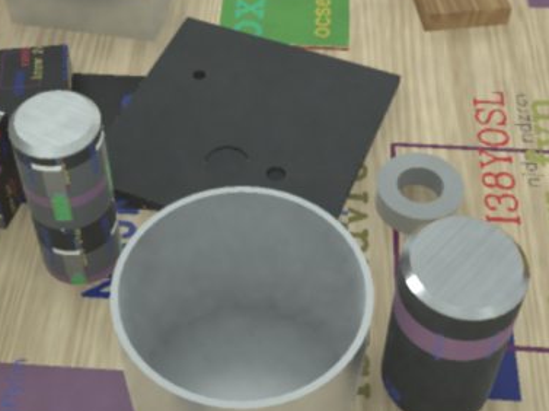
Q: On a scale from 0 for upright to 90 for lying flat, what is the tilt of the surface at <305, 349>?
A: 90 deg
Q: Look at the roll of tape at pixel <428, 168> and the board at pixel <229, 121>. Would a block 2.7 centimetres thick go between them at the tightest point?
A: No
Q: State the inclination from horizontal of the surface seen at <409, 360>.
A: 90 deg
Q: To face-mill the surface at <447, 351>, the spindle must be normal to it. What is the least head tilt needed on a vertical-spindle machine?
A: 90 deg
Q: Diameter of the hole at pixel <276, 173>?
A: 1.4 centimetres
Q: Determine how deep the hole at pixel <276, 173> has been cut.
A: 0.5 centimetres
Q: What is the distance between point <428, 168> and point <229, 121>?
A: 15.0 centimetres
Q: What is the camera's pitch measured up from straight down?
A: 38 deg
